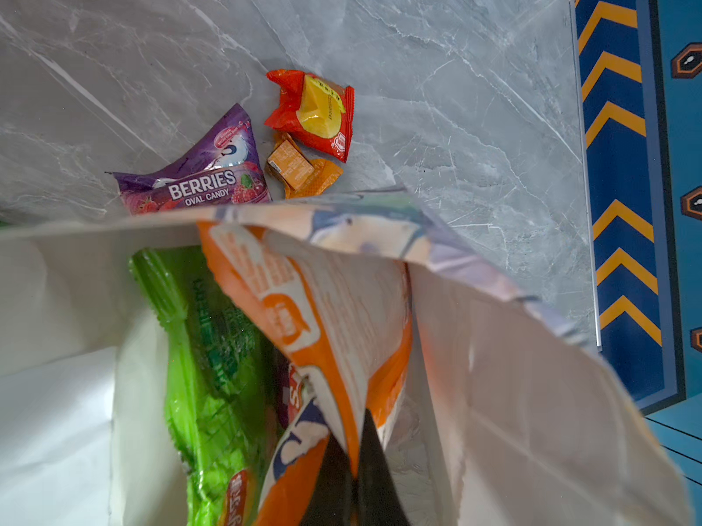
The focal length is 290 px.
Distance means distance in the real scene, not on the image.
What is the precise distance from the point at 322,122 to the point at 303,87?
0.120 ft

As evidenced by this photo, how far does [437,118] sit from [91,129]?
377mm

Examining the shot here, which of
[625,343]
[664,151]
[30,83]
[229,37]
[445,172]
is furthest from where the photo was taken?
[625,343]

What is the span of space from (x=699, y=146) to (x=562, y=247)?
0.733 ft

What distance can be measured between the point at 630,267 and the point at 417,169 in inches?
18.03

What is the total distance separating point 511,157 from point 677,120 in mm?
268

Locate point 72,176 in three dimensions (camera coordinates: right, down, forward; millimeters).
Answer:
(-242, -71, 258)

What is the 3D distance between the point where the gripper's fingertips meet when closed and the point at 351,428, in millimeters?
24

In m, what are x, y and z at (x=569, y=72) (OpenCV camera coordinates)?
(0.365, -0.298, 0.484)

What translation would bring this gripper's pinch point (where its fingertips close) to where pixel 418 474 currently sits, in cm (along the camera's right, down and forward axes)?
(8.8, 20.7, 29.1)

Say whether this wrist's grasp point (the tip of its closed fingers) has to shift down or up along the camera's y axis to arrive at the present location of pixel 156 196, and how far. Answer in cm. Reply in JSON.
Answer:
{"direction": "up", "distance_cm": 10.2}

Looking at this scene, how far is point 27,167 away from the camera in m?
0.25

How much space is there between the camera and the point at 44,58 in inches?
9.86

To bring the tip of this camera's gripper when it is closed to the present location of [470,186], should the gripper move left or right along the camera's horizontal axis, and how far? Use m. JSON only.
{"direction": "right", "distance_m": 0.167}

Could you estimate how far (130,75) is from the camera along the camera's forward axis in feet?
0.89

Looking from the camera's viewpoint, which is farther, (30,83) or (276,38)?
(276,38)

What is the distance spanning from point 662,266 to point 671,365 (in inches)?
6.09

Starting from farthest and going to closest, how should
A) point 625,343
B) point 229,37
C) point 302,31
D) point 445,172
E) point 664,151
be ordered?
point 625,343 → point 664,151 → point 445,172 → point 302,31 → point 229,37

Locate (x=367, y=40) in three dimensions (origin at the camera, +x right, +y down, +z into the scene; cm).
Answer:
(2.0, -25.5, 35.6)

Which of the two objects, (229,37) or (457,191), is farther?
(457,191)

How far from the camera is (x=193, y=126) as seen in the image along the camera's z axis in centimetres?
29.2

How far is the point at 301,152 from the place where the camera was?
31.1 cm

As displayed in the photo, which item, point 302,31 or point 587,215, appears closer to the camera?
point 302,31

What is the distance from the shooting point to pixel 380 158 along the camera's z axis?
14.30 inches

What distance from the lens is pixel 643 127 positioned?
0.48 m

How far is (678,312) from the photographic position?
0.47 metres

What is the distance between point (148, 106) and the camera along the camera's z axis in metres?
0.28
